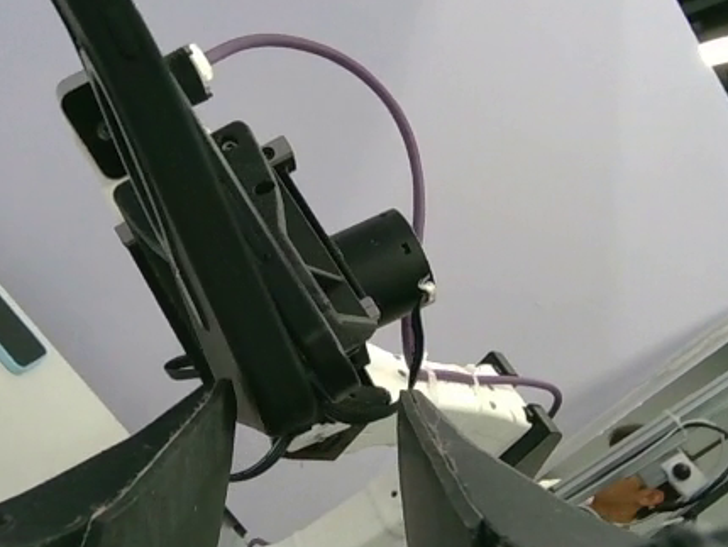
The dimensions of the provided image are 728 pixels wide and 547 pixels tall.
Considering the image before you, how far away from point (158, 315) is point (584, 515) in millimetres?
872

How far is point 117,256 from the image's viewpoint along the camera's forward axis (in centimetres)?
88.0

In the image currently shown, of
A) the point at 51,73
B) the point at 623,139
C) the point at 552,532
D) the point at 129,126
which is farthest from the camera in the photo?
the point at 623,139

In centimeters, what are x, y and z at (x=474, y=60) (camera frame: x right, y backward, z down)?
(14.5, -90.0, -27.8)

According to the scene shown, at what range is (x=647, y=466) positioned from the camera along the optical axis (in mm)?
895

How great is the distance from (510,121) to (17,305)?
71.0cm

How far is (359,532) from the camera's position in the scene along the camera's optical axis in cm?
59.4

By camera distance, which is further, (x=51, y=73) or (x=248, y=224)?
(x=51, y=73)

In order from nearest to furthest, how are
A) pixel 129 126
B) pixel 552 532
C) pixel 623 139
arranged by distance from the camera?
pixel 552 532 < pixel 129 126 < pixel 623 139

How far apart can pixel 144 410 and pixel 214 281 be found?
84.7 centimetres

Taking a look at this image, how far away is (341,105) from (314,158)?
76 millimetres

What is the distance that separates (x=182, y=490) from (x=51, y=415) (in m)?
0.725

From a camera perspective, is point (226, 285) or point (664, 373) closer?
point (226, 285)

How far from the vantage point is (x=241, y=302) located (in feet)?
0.433

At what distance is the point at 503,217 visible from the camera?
93.8 centimetres

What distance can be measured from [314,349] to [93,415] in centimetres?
76.7

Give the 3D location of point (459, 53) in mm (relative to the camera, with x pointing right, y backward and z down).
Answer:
(124, -896, -286)

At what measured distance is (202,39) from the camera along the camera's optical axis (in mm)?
856

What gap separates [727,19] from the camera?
2.847m

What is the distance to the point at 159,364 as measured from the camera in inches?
35.52

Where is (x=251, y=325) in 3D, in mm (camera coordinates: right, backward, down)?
(-22, -132, 11)

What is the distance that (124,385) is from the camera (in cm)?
90.2

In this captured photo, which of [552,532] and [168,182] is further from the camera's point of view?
[168,182]
